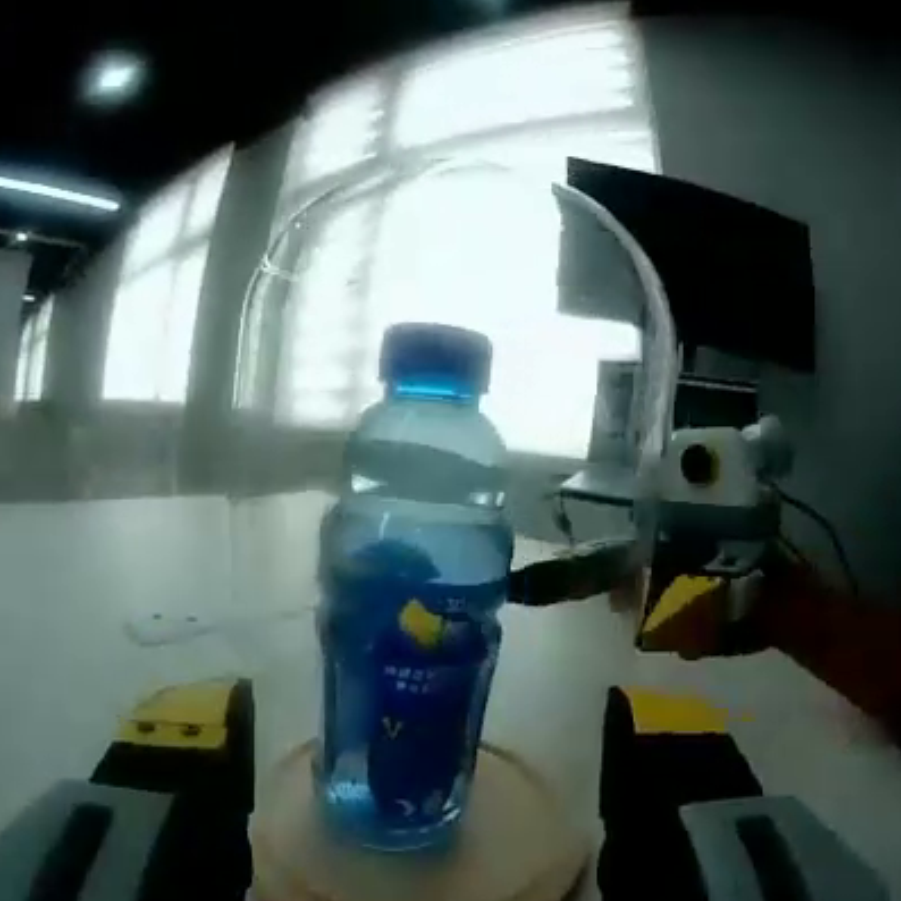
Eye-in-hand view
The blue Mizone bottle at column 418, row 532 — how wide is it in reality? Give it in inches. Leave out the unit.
2.4
